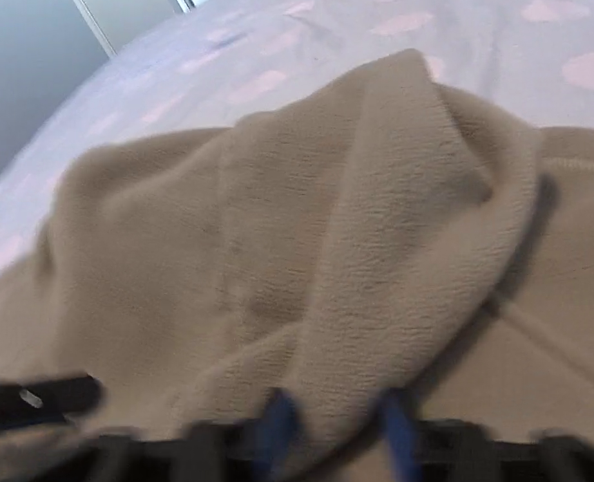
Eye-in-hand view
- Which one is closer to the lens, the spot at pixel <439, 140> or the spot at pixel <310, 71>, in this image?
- the spot at pixel <439, 140>
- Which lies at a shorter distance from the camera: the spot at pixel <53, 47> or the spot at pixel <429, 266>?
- the spot at pixel <429, 266>
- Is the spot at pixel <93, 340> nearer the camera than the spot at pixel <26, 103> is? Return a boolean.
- true
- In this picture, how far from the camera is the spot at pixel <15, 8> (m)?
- 1.847 m
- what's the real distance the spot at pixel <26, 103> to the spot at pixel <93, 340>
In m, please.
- 2.164 m
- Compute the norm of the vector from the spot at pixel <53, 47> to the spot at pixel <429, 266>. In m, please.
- 2.519 m
